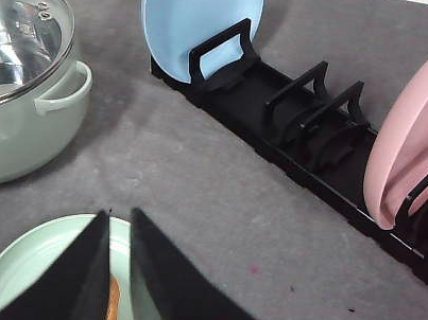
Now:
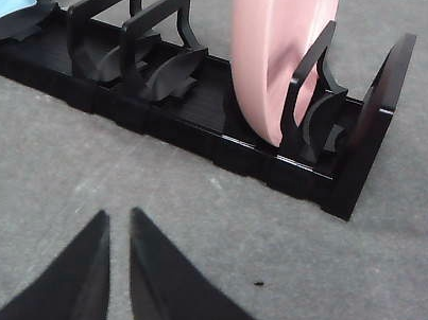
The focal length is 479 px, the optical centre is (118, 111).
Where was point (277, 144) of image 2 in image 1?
[389, 228]
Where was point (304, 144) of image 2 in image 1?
[411, 230]
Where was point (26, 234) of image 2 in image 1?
[221, 244]
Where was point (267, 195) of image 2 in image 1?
[377, 254]
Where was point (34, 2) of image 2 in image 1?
[242, 54]
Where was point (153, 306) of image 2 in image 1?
on the gripper
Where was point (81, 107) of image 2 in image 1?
[264, 156]
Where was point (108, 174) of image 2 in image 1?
[274, 214]
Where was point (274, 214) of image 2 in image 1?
[378, 268]
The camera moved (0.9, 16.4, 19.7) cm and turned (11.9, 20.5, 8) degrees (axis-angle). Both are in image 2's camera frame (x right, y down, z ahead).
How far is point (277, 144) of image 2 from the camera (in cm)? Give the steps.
In image 1: (389, 228)
Lens distortion: small
With the camera's turn undone = (389, 228) rotated by (-11.9, -20.5, -8) degrees = (222, 292)
Parallax in y = 292 - 144 = 148 px
Pixels from centre = 292 - 111 = 181 px
Depth = (focal length · move down - pixels from centre · move ahead) / parallax = (479 · 16.4 - 181 · 19.7) / 148 = (7855.6 - 3565.7) / 148 = 4289.9 / 148 = 29.0 cm
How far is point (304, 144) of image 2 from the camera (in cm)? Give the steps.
In image 1: (411, 230)
Lens distortion: small
With the camera's turn undone = (411, 230) rotated by (-11.9, -20.5, -8) degrees = (240, 289)
Parallax in y = 289 - 144 = 145 px
Pixels from centre = 289 - 111 = 178 px
Depth = (focal length · move down - pixels from centre · move ahead) / parallax = (479 · 16.4 - 178 · 19.7) / 145 = (7855.6 - 3506.6) / 145 = 4349 / 145 = 30.0 cm
